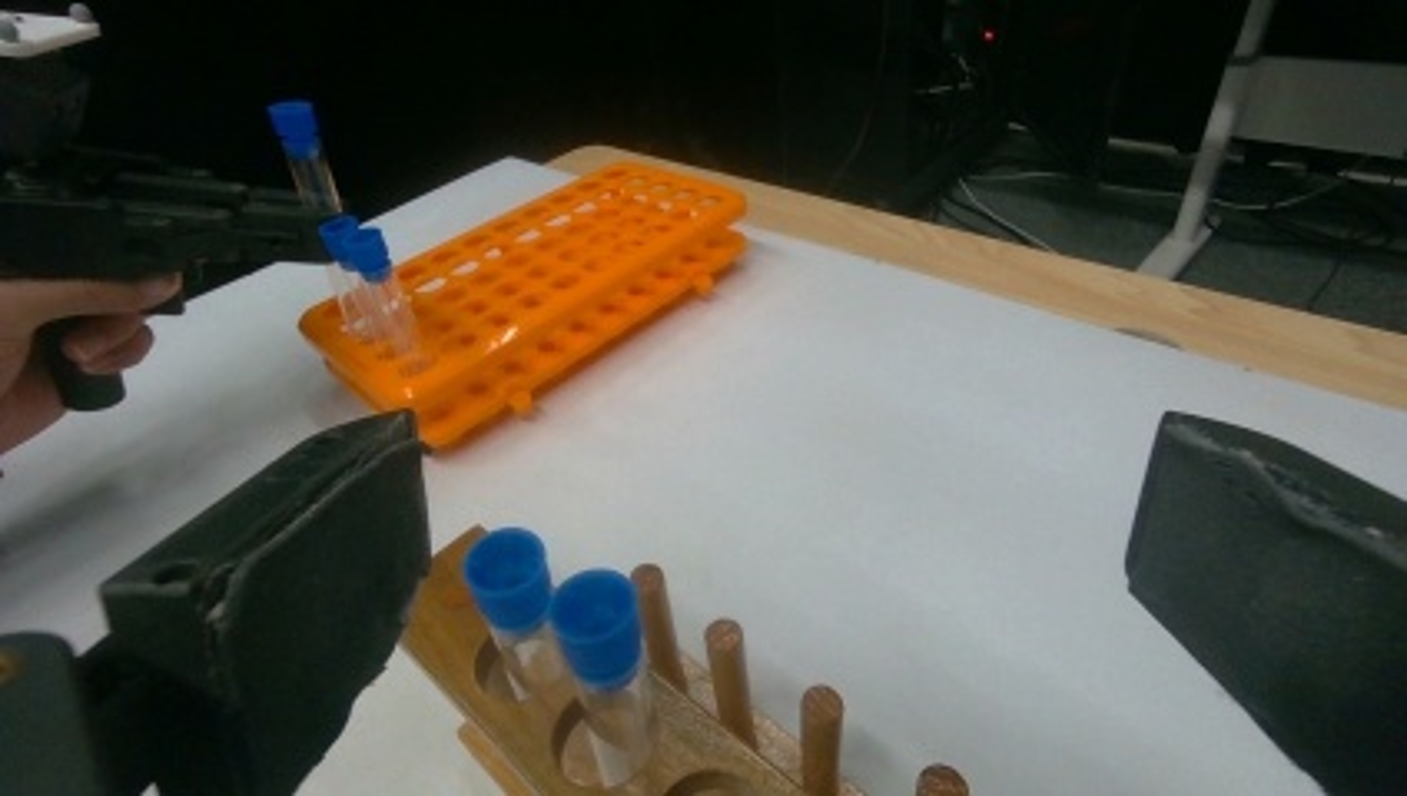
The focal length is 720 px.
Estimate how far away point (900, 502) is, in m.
0.302
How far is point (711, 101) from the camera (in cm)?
163.1
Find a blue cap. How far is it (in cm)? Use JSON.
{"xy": [592, 601], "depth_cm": 13.3}
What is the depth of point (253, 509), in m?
0.064
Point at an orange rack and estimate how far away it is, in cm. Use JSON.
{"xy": [535, 290], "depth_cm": 38.2}
